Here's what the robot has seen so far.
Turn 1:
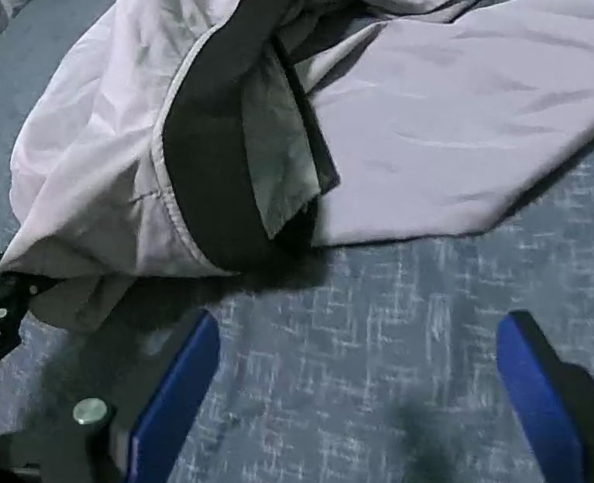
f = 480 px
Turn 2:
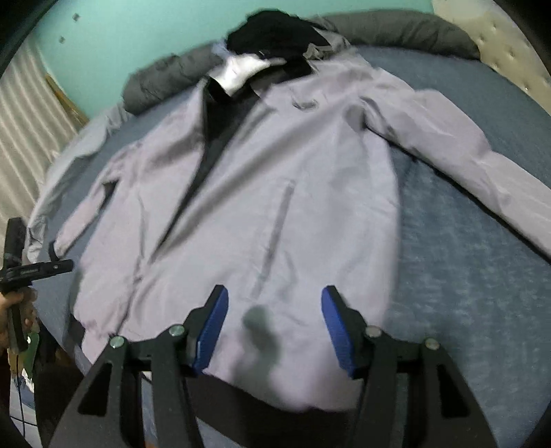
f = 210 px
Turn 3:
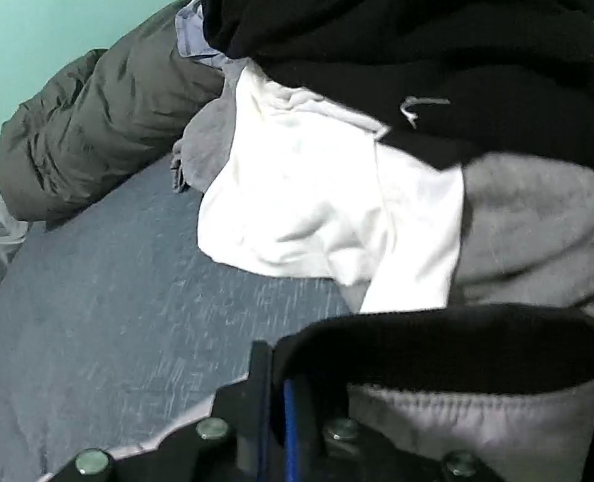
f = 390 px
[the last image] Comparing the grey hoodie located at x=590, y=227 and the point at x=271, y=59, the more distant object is the point at x=271, y=59.
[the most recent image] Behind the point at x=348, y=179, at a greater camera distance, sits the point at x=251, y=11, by 0.04 metres.
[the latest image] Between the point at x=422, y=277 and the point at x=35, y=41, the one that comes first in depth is the point at x=422, y=277.
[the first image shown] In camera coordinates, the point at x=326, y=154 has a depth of 0.27 metres.
